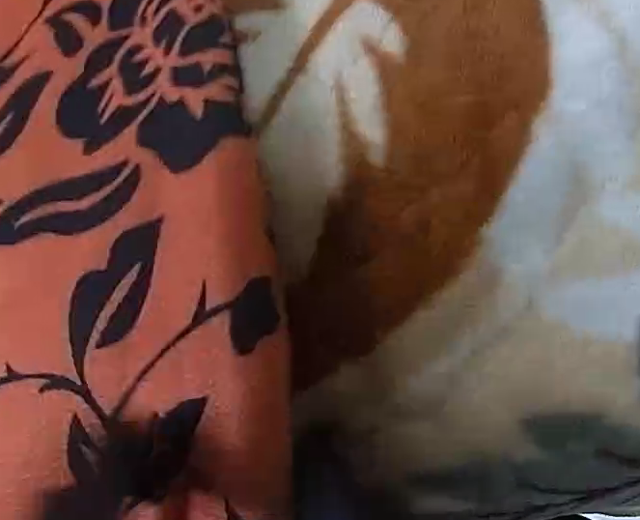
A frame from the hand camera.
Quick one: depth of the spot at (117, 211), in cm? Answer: 11.4 cm.
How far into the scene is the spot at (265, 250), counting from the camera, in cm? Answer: 10.7 cm.
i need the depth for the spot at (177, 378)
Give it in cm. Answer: 10.4 cm.
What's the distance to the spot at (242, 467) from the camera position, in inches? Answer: 3.8 in.
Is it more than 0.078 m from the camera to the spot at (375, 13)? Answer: Yes.
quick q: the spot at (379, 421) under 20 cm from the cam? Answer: Yes.
